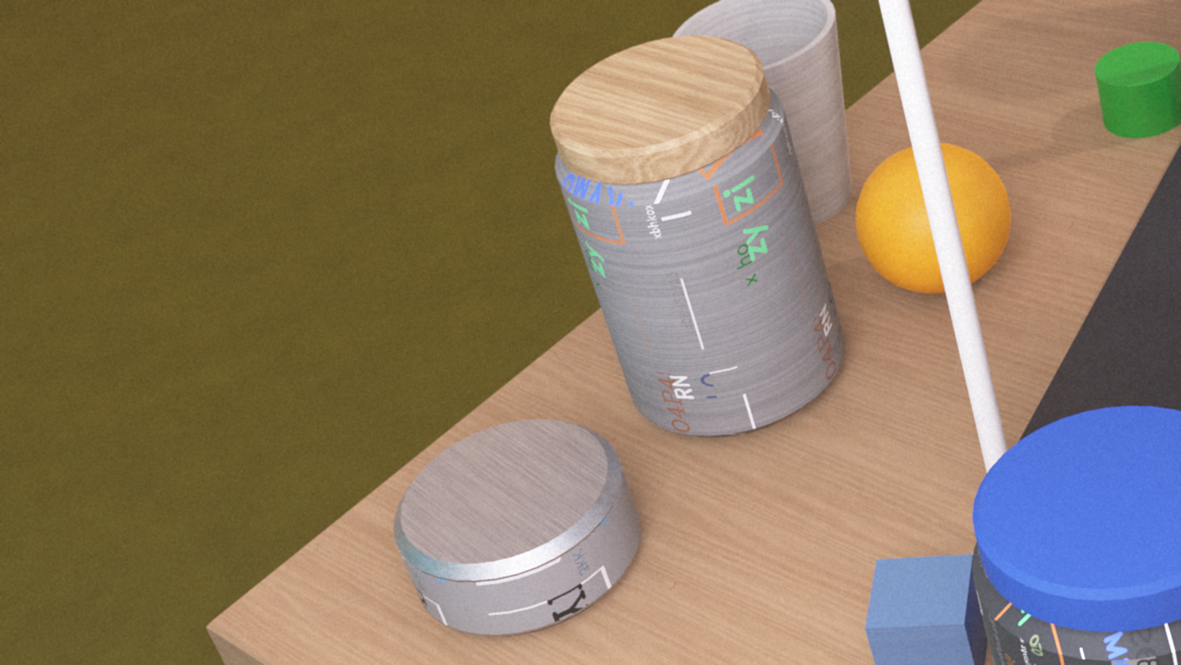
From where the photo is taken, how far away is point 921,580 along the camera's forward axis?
2.329ft

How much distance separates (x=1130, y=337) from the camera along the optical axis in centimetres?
80.2

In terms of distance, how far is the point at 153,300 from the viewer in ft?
8.124

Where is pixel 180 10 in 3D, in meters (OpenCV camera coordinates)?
(-0.564, -0.442, 3.091)

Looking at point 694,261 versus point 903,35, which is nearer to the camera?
point 903,35

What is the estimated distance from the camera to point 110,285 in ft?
8.300

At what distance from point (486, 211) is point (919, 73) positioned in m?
1.777

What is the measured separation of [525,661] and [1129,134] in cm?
34.9

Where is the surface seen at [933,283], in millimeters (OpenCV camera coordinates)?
(131, -19, 860)

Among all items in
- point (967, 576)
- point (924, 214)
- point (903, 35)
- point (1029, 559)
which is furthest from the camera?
point (924, 214)

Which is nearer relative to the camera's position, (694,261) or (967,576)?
(967,576)

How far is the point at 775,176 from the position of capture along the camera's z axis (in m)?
0.794

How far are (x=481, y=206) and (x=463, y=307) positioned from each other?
189 millimetres

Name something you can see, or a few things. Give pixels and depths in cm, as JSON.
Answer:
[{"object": "jar", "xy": [698, 235], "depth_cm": 78.7}, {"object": "can", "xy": [518, 527], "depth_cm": 78.0}]

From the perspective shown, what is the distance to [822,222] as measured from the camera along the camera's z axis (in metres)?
0.944

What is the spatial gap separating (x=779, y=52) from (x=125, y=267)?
5.614ft

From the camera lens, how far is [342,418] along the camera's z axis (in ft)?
7.195

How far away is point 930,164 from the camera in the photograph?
0.687m
